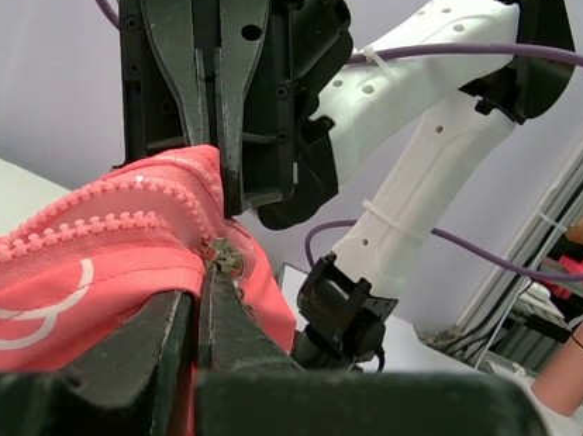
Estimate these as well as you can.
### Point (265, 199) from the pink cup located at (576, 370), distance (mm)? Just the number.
788

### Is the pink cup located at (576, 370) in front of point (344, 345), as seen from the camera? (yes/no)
no

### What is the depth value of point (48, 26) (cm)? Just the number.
77.1

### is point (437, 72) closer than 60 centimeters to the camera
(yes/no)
yes

